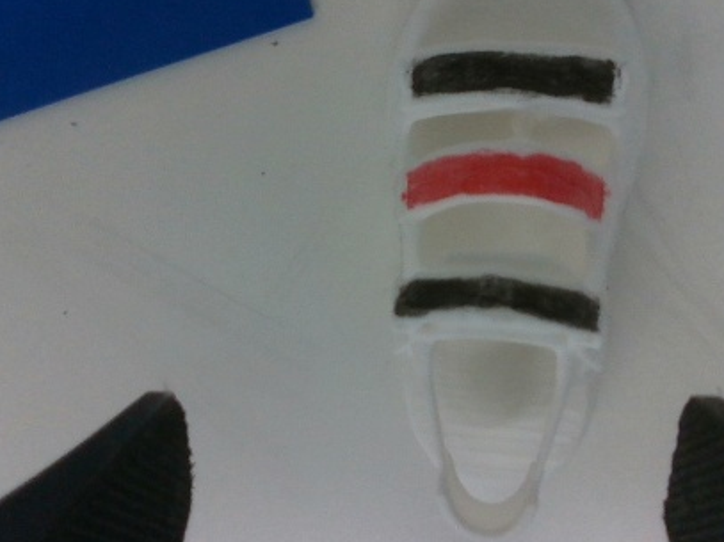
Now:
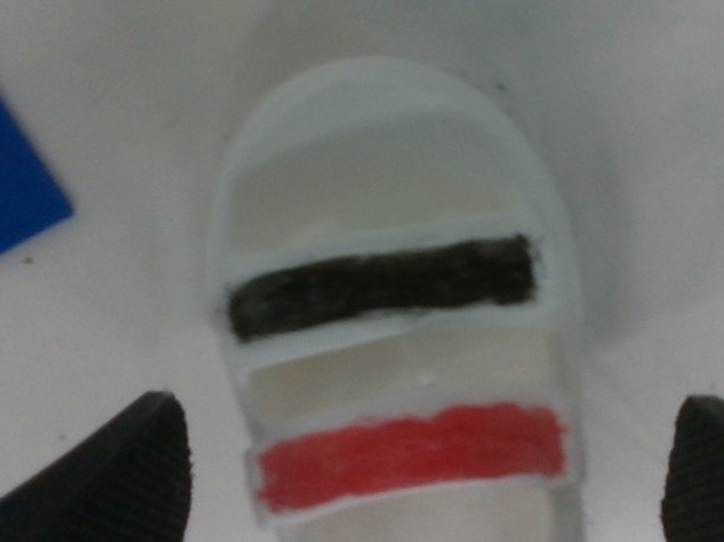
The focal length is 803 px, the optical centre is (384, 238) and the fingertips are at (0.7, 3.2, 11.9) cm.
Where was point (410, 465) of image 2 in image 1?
[504, 182]
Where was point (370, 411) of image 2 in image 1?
[487, 146]
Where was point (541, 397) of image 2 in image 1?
[598, 169]
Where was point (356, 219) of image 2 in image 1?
[509, 34]
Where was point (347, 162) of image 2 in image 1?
out of view
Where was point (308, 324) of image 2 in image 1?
[461, 90]
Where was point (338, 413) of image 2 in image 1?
[466, 146]
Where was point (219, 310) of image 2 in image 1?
[408, 78]
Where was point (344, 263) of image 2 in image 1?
[492, 55]
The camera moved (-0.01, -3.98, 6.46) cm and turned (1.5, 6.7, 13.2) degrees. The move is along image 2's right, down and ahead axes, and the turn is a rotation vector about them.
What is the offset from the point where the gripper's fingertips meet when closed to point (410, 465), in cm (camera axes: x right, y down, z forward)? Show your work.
In image 1: (504, 182)
Lens distortion: small
Without the rotation = (504, 182) rotated by (-1.5, -6.7, -13.2) degrees = (397, 188)
Disparity in y = 188 - 465 = -277 px
Pixels from centre = 188 - 238 = -50 px
Depth = (focal length × move down - pixels from centre × move ahead) / disparity = (803 × (-3.98) - (-50) × 6.46) / (-277) = (-3195.94 - (-323)) / (-277) = -2872.94 / (-277) = 10.4 cm
Right of the camera = (x - centre x) × depth / focal length = (410 - 384) × 10.4 / 803 = 0.3 cm
Down from the camera = (y - centre y) × depth / focal length = (465 - 238) × 10.4 / 803 = 2.9 cm
From the fingertips = (right, down, depth) - fingertips = (0.3, 2.9, 10.4) - (0.7, 3.2, 11.9) = (-0.4, -0.3, -1.5) cm
Between the fingers? yes
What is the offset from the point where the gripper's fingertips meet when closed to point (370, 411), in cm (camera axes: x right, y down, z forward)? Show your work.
In image 1: (487, 146)
Lens distortion: small
Without the rotation = (487, 146) rotated by (-1.5, -6.7, -13.2) degrees = (372, 157)
Disparity in y = 157 - 411 = -254 px
Pixels from centre = 157 - 238 = -81 px
Depth = (focal length × move down - pixels from centre × move ahead) / disparity = (803 × (-3.98) - (-81) × 6.46) / (-254) = (-3195.94 - (-523.26)) / (-254) = -2672.68 / (-254) = 10.5 cm
Right of the camera = (x - centre x) × depth / focal length = (370 - 384) × 10.5 / 803 = -0.2 cm
Down from the camera = (y - centre y) × depth / focal length = (411 - 238) × 10.5 / 803 = 2.3 cm
From the fingertips = (right, down, depth) - fingertips = (-0.2, 2.3, 10.5) - (0.7, 3.2, 11.9) = (-0.9, -0.9, -1.4) cm
Between the fingers? maybe
